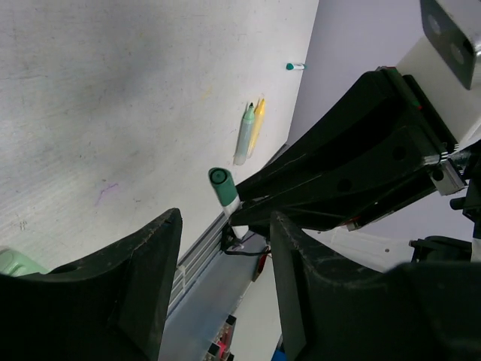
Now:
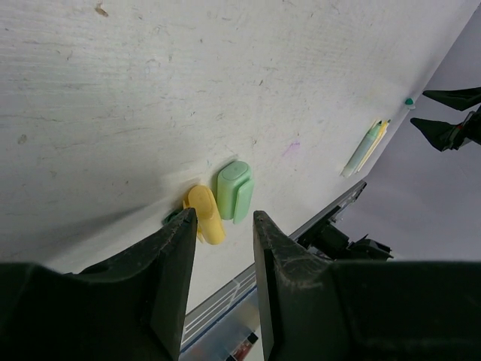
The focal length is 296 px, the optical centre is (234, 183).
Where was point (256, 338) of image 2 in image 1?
[234, 318]
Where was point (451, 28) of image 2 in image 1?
out of view
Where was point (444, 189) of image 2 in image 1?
hidden
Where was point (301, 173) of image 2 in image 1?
[153, 197]
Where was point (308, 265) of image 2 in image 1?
on the gripper
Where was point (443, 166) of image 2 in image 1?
hidden
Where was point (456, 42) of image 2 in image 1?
out of view
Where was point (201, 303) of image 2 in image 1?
hidden
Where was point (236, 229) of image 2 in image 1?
hidden
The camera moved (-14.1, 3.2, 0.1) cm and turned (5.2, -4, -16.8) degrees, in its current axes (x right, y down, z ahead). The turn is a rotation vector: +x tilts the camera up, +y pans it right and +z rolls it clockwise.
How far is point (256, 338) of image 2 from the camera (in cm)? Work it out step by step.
In image 1: (234, 318)
Lens distortion: small
With the camera's turn undone = (234, 318) rotated by (-5.2, 4, 16.8) degrees = (210, 348)
Disparity in x = 210 - 256 = -46 px
Pixels from centre = 210 - 234 = -24 px
Depth = (focal length × move right - pixels from centre × move ahead) / disparity = (296 × (-14.1) - (-24) × 0.1) / (-46) = (-4173.6 - (-2.4)) / (-46) = -4171.2 / (-46) = 90.7 cm
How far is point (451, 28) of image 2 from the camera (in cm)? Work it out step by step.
In image 1: out of view, so can't triangulate
Depth by eye ≈ 49.1 cm
